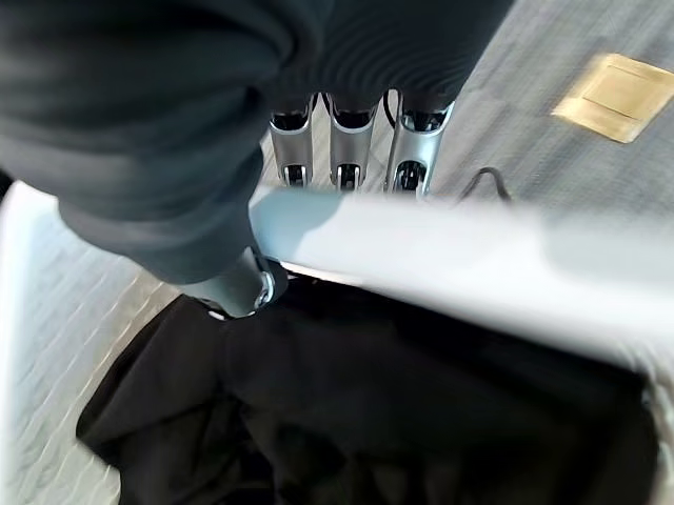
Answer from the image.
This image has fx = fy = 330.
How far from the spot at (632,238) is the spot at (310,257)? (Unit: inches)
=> 2.7 in
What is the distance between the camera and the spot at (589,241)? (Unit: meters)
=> 0.068 m
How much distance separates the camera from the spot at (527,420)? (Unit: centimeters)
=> 15.4 cm
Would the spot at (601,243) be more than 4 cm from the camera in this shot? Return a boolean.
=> true
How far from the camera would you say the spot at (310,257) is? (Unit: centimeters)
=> 8.9 cm
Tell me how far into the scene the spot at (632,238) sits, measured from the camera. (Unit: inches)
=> 2.6 in
